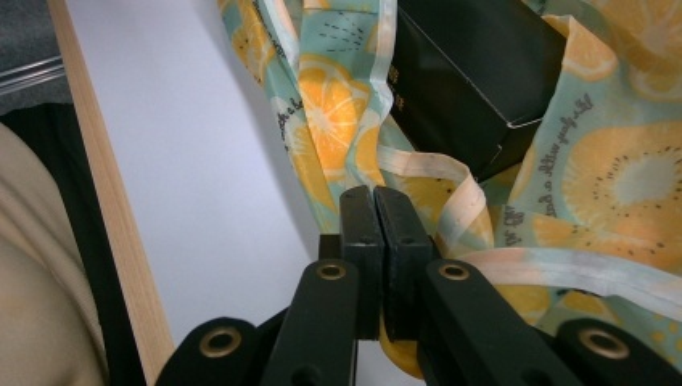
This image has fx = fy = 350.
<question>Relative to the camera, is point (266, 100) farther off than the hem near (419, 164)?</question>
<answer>Yes</answer>
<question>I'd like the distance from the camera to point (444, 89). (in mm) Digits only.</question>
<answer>133</answer>
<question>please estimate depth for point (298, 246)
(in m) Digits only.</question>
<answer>0.146</answer>
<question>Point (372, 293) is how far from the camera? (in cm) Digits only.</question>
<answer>7.9</answer>
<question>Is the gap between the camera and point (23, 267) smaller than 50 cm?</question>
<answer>Yes</answer>
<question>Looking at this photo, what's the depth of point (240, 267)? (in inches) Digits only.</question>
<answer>5.6</answer>
